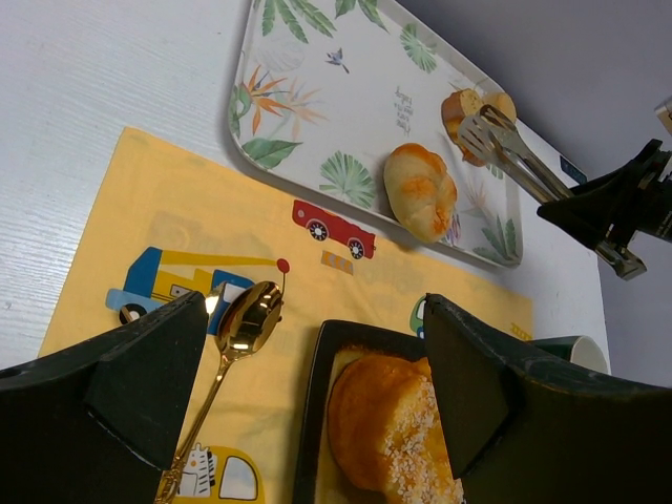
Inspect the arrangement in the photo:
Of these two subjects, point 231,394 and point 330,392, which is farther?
point 330,392

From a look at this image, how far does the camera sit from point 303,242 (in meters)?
0.380

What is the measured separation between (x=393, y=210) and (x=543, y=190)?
203 mm

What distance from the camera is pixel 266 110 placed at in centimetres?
38.4

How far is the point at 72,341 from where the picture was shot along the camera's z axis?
0.855 feet

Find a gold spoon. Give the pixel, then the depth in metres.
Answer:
(247, 320), 0.303 metres

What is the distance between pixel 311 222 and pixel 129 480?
1.017ft

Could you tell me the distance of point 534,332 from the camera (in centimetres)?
58.0

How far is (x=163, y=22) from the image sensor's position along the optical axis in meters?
0.345

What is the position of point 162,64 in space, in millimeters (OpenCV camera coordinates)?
(-137, -158, 336)

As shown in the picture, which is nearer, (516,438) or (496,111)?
(516,438)

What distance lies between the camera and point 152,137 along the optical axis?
31.8 centimetres

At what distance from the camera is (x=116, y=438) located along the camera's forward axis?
0.285ft

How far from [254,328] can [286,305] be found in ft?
0.178

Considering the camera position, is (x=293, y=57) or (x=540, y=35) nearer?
(x=293, y=57)

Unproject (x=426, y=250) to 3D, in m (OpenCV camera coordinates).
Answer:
(0.115, -0.006, 0.480)

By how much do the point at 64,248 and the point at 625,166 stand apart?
497mm

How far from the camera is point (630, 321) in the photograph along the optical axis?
0.742 meters
